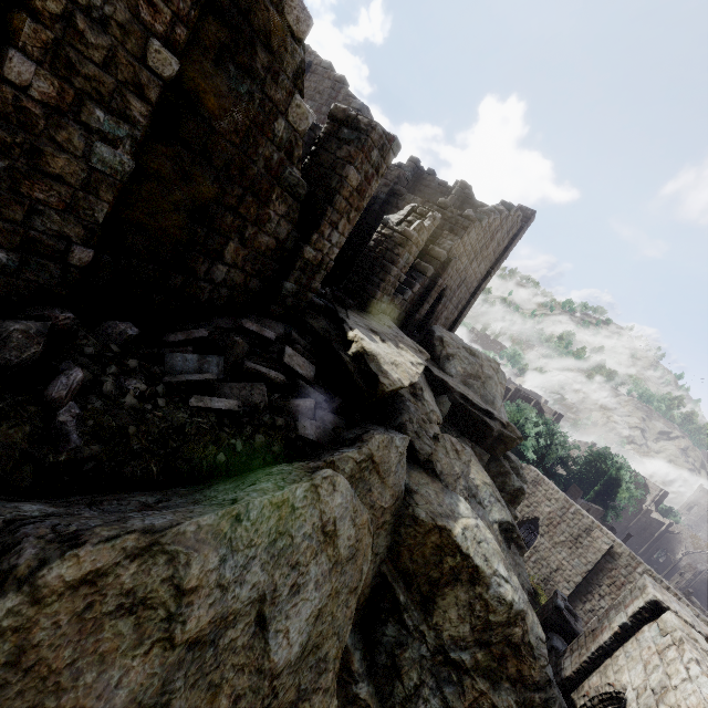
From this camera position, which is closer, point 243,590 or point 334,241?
point 243,590

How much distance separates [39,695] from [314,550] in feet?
8.75

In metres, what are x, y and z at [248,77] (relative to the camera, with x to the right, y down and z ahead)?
(-1.62, -4.24, 5.44)

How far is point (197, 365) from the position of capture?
609cm

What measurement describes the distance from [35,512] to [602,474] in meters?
59.4

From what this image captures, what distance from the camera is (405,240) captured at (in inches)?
479

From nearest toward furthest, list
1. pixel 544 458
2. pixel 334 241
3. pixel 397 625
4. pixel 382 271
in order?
pixel 397 625
pixel 334 241
pixel 382 271
pixel 544 458

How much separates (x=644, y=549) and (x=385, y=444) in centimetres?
8806

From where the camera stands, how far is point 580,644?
1094cm

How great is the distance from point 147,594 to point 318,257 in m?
7.32

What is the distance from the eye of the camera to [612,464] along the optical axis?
47.3 meters

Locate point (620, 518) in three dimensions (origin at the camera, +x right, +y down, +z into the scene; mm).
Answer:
(37085, 22899, 49344)

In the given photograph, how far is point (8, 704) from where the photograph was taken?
94.2 inches

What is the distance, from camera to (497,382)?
787 inches

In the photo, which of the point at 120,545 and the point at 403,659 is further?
the point at 403,659

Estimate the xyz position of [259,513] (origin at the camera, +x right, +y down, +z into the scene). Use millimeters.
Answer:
(-1023, 1730, 3830)

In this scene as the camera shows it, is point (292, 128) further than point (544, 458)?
No

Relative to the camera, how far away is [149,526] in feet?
10.1

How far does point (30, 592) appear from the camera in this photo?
2.44 metres

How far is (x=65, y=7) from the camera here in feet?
11.3

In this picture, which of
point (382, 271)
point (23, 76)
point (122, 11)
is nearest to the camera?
point (23, 76)

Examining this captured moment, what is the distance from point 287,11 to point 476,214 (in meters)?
14.6

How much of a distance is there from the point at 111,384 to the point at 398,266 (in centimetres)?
987
